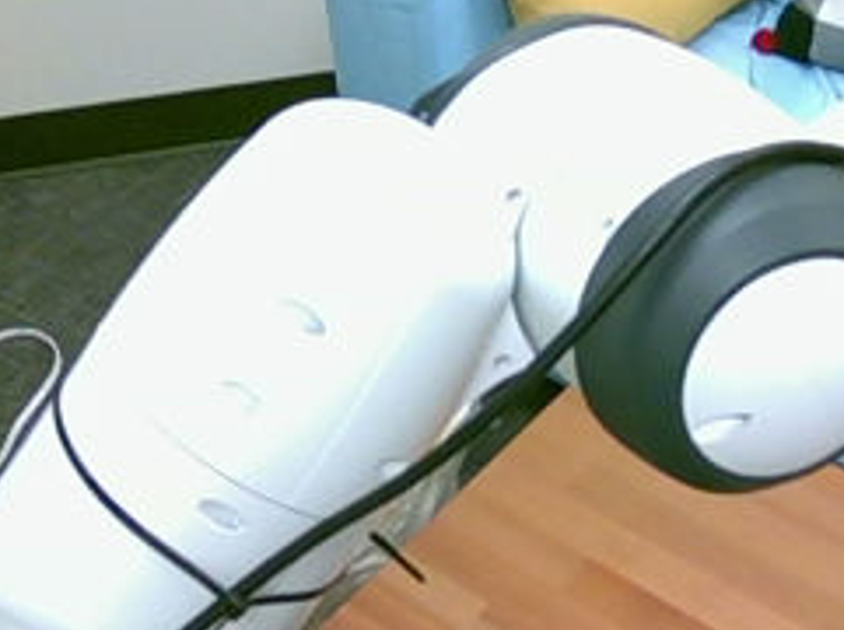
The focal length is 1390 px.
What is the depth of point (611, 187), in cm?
40.7
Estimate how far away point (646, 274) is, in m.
0.381
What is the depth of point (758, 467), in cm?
40.5
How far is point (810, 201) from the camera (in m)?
0.382
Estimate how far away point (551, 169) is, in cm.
43.0
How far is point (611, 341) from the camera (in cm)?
38.8
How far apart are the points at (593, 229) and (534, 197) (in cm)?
3.6
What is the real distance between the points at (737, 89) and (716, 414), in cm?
11.6
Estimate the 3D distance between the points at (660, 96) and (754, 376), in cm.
10.1
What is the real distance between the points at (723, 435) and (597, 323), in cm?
4.7
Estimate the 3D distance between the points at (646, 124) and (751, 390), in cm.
9.1
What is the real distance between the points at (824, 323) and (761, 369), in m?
0.021
